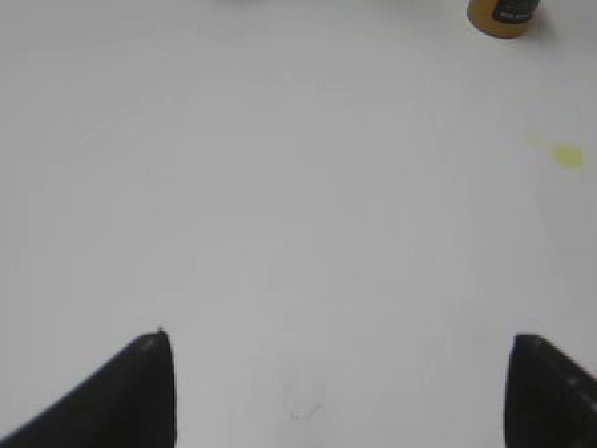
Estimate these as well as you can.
far object the point at (485, 85) vs the point at (21, 263): The point at (485, 85)
distance from camera to the point at (120, 243): 368 mm
nearer item, the point at (158, 313) vs the point at (584, 378): The point at (584, 378)
